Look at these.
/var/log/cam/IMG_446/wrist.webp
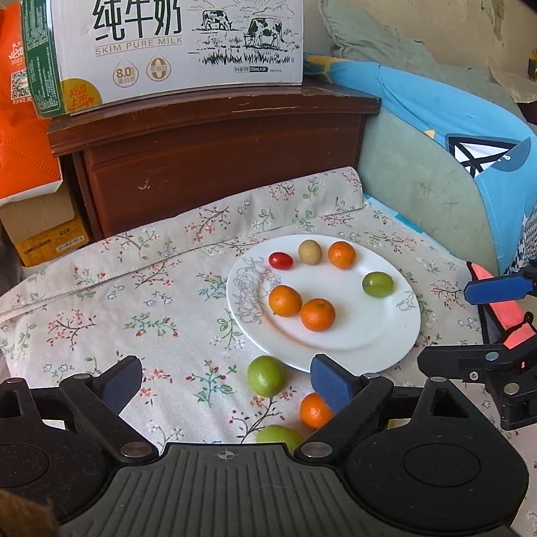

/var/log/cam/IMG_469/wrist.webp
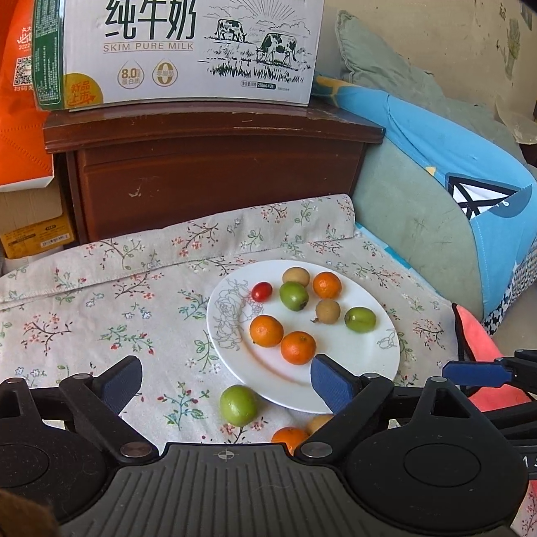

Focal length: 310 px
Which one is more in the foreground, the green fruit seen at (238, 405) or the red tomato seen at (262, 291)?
The nearer one is the green fruit.
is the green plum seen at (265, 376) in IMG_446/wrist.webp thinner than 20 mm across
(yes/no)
No.
